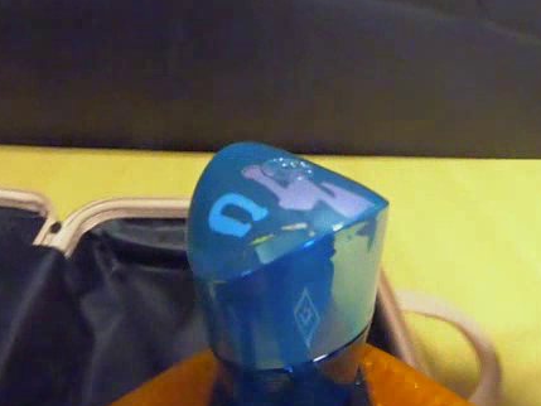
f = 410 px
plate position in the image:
Plate not visible.
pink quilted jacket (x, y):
Not in frame.
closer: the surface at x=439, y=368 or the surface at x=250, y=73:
The surface at x=439, y=368.
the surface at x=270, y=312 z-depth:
3 inches.
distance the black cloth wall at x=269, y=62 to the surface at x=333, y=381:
14 inches.
